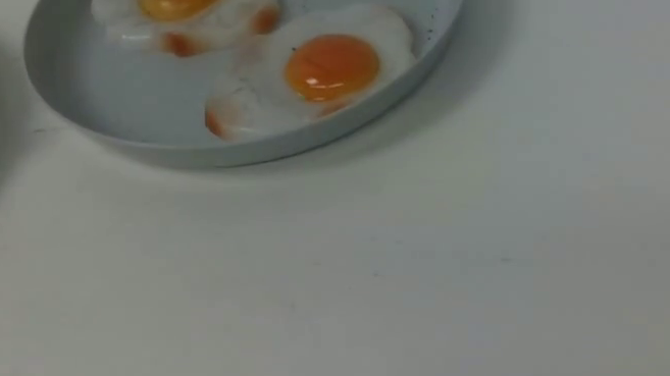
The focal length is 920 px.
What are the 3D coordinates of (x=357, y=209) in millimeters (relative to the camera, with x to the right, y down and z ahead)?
(8, 7, 313)

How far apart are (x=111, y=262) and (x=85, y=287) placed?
0.039ft

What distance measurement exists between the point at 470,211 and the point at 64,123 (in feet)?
0.561

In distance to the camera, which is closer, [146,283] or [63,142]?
[146,283]

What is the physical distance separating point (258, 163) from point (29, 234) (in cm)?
8.4

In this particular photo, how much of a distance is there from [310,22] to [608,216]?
15.1 centimetres

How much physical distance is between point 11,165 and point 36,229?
0.131 ft

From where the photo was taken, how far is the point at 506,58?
351 mm

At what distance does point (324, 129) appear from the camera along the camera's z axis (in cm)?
32.5

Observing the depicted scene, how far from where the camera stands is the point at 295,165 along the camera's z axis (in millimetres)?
334

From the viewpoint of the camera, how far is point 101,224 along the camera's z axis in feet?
1.088

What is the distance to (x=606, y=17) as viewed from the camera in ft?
1.169

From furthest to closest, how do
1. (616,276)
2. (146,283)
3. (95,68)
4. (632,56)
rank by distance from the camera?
1. (95,68)
2. (632,56)
3. (146,283)
4. (616,276)

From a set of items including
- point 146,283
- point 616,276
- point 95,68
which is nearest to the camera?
point 616,276

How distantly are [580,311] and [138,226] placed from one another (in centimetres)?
15.3

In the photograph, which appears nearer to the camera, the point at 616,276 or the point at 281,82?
the point at 616,276

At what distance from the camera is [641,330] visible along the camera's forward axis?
260mm

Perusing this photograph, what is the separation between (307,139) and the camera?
0.327 meters

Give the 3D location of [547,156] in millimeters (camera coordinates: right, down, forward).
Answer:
(72, -11, 312)

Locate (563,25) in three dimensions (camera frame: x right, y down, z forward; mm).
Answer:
(90, -64, 358)

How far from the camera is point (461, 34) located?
1.206ft

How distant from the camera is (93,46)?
39.8 cm

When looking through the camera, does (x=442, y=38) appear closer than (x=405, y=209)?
No
